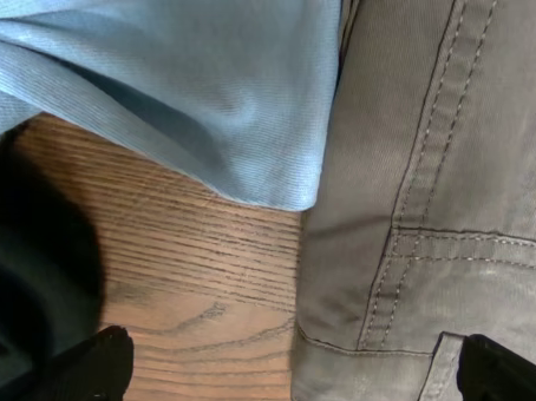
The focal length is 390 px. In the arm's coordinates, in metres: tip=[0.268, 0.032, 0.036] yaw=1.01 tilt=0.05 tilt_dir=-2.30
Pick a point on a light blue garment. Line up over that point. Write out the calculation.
Light blue garment: pixel (195, 78)
Spot straight below the gripper: (301, 257)
Error right in the picture ~ -0.030 m
Error up in the picture ~ 0.059 m
Picture right, in the arm's axes = (cos(yaw), sin(yaw)) = (cos(1.01), sin(1.01)) = (0.532, 0.847)
Picture up, in the arm's axes = (-sin(yaw), cos(yaw)) = (-0.847, 0.532)
Move = error right * picture right + error up * picture up = -0.030 * (0.532, 0.847) + 0.059 * (-0.847, 0.532) = (-0.066, 0.006) m
Target = tip + move = (0.268, 0.032) + (-0.066, 0.006) = (0.202, 0.038) m
Distance to move = sqrt((-0.066)**2 + 0.006**2) = 0.066 m
Already lined up (within 0.02 m)? 0.066 >= 0.02, so no
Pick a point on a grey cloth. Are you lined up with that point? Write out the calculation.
Grey cloth: pixel (489, 230)
Spot straight below the gripper: (301, 257)
Error right in the picture ~ 0.062 m
Error up in the picture ~ 0.012 m
Picture right, in the arm's axes = (cos(yaw), sin(yaw)) = (cos(1.01), sin(1.01)) = (0.532, 0.847)
Picture up, in the arm's axes = (-sin(yaw), cos(yaw)) = (-0.847, 0.532)
Move = error right * picture right + error up * picture up = 0.062 * (0.532, 0.847) + 0.012 * (-0.847, 0.532) = (0.023, 0.059) m
Target = tip + move = (0.268, 0.032) + (0.023, 0.059) = (0.291, 0.091) m
Distance to move = sqrt(0.023**2 + 0.059**2) = 0.063 m
Lined up (within 0.02 m)? 0.063 >= 0.02, so no
